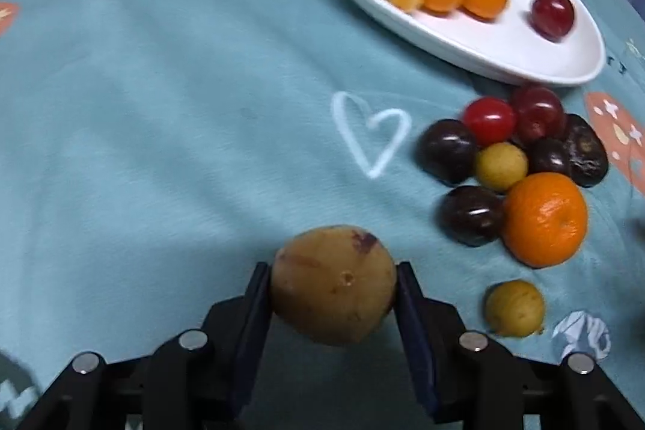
Operator: Which way should the small yellow fruit near (514,307) slide to reach the farther side edge of the photo, right or left? Answer in JSON.
Robot: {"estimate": "left"}
Operator: If something were placed exactly halfway between the tan round fruit near (332,304) and the small yellow fruit near (514,307), would it appear to the left of the tan round fruit near (332,304)? Answer in JSON.
Robot: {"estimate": "no"}
